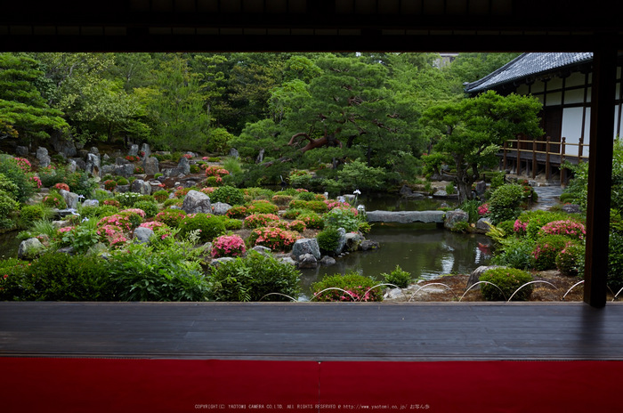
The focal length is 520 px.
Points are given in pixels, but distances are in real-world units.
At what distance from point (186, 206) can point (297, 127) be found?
21.9ft

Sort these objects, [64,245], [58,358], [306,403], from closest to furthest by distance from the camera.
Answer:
[306,403] < [58,358] < [64,245]

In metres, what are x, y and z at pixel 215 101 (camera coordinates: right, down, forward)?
(-5.60, -6.17, 30.28)

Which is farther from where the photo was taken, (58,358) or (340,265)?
(340,265)

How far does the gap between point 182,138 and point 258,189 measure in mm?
9816

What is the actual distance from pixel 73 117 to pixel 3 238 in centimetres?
1168

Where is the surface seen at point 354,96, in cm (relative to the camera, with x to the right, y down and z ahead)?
(154, -392, 1844)

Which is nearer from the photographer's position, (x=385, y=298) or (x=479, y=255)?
(x=385, y=298)

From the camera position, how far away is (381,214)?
14969 mm

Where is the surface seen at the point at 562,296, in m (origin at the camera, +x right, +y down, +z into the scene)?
(2.92, 1.05, 6.02)

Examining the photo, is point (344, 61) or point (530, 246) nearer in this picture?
point (530, 246)

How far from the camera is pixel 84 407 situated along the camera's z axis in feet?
9.45

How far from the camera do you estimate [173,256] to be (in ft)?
18.5

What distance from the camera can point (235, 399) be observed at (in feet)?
9.76

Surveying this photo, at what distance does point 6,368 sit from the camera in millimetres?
3355

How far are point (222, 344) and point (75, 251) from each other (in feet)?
22.7

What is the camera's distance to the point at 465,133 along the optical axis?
48.3 ft

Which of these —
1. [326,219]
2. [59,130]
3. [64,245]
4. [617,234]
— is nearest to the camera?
[617,234]

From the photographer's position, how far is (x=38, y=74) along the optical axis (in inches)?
790

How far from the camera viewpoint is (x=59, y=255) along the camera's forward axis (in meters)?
5.27

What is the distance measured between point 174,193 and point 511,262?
1179cm

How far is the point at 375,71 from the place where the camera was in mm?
17922

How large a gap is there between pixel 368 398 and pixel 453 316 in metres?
1.68
